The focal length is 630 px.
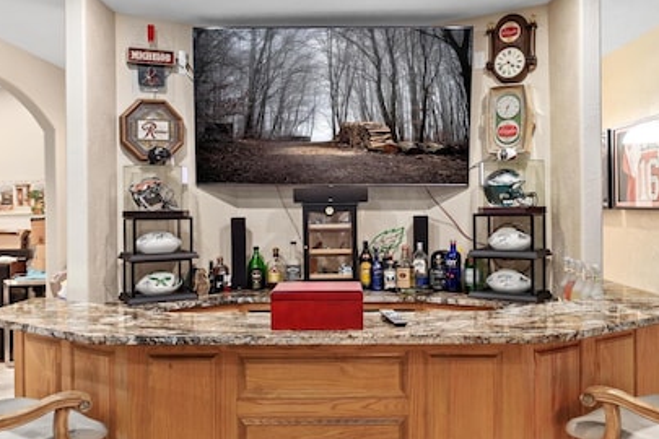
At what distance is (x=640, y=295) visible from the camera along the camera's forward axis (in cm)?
292

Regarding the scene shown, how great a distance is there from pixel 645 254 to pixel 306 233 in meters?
2.48

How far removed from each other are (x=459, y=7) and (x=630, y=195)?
6.53ft

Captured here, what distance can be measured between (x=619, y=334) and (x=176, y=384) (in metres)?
1.65

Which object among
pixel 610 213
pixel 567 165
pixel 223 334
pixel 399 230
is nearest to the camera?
pixel 223 334

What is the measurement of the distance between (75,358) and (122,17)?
2384 millimetres

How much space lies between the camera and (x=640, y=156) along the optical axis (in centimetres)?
445

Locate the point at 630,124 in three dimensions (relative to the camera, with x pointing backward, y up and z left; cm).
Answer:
(-459, 70, -220)

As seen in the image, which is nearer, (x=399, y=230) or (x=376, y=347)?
(x=376, y=347)

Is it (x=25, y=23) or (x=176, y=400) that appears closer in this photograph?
(x=176, y=400)

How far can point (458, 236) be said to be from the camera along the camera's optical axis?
4.19 m

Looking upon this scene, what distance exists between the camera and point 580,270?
10.6 ft

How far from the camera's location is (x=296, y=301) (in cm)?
215

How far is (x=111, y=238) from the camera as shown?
3790 mm

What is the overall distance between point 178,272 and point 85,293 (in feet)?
2.29

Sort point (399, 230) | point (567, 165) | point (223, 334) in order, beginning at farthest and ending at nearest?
point (399, 230) → point (567, 165) → point (223, 334)

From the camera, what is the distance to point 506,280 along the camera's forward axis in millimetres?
3716

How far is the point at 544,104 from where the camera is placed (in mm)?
3784

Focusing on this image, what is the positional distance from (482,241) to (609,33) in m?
1.77

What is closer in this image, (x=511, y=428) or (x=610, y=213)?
(x=511, y=428)

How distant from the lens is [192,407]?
2.16m

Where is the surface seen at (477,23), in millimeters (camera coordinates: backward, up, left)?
(-3986, 1248, -941)

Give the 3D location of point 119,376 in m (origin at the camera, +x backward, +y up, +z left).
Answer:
(-2.21, -0.55, 0.74)
